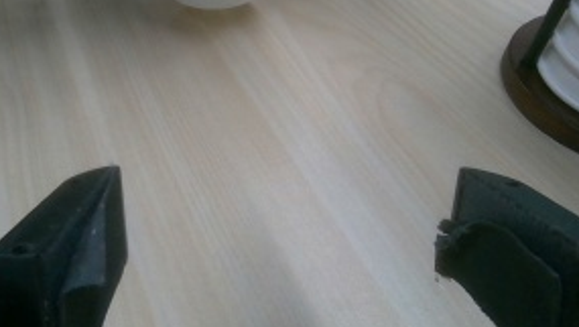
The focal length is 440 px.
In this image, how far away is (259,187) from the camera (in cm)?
19.4

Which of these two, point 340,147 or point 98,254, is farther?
point 340,147

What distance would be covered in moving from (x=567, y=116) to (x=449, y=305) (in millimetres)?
108

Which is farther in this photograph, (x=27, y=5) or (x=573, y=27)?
(x=27, y=5)

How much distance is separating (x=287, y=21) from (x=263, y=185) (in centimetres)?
12.1

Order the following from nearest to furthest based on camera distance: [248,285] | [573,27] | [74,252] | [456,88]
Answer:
[74,252], [248,285], [573,27], [456,88]

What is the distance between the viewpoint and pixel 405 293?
0.168 meters

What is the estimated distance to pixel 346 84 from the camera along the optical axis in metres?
0.236

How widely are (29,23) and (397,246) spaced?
25.0 cm

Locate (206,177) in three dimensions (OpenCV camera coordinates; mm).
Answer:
(-38, 6, 195)

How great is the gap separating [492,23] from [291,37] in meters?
0.120

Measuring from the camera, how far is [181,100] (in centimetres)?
22.4

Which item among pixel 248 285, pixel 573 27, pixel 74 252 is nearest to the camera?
pixel 74 252

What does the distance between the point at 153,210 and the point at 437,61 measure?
17.0 centimetres

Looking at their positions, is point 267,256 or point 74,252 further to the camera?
point 267,256

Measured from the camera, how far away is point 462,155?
0.210m

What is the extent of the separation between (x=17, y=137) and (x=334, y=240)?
0.160 meters

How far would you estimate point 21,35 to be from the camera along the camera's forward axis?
0.827 feet

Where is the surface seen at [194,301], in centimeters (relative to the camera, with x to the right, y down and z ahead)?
(-3.6, 5.1, 16.1)

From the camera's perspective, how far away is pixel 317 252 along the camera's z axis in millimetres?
176

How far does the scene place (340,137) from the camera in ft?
0.699

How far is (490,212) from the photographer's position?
89 mm

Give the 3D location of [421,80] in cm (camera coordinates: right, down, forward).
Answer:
(6.9, -4.4, 23.9)
